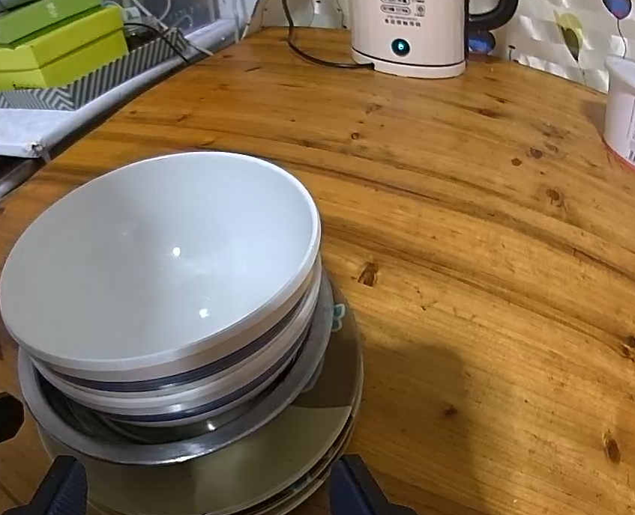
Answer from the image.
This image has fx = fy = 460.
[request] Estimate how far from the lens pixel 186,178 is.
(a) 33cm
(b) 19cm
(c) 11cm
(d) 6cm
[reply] b
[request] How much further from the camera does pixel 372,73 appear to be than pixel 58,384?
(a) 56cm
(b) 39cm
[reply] b
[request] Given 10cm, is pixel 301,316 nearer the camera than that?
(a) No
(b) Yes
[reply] a
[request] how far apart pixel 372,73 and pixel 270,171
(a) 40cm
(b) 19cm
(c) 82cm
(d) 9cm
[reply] a
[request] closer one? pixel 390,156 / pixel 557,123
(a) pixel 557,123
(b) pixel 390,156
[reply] b
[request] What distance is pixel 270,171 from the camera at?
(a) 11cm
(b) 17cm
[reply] b
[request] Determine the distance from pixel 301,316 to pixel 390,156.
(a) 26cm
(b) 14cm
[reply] a
